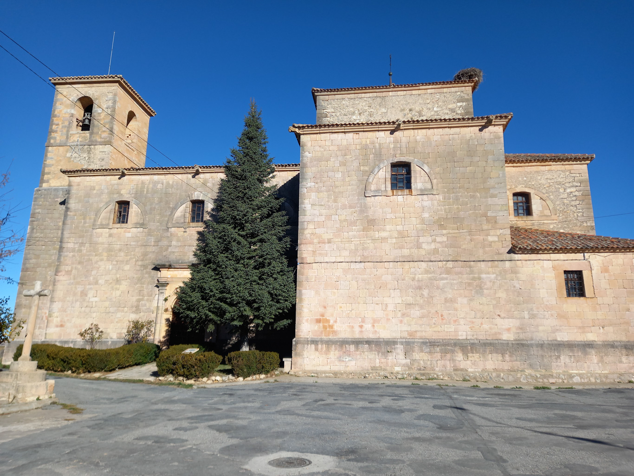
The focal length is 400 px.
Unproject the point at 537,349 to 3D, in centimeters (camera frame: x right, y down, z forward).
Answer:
(742, 374, 1331)

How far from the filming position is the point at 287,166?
19781mm

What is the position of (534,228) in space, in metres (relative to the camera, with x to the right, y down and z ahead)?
(9.65, -0.43, 17.55)

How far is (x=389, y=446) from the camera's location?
5.89 m

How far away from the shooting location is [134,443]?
237 inches

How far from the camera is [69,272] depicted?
19.5m

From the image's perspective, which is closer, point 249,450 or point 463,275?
point 249,450

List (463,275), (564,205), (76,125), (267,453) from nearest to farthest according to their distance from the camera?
(267,453) → (463,275) → (564,205) → (76,125)

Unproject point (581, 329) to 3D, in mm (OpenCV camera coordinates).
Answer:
(8998, 3091, 13461)

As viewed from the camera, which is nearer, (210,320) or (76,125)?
(210,320)

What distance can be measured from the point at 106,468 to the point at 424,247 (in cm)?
1207

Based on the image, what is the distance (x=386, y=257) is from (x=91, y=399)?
33.3 ft

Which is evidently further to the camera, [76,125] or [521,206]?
[76,125]

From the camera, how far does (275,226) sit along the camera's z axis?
55.5 feet

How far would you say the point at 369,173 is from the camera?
51.3 ft

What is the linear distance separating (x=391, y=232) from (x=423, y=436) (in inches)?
365

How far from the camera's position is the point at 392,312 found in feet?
46.8

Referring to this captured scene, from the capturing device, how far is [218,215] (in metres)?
17.0

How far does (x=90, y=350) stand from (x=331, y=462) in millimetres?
13565

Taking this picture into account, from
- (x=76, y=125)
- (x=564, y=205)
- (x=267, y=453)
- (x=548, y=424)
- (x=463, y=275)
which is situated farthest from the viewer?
(x=76, y=125)

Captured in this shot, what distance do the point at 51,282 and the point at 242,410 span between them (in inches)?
643

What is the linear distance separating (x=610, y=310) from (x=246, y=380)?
12.6 m

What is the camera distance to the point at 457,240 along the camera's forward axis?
575 inches
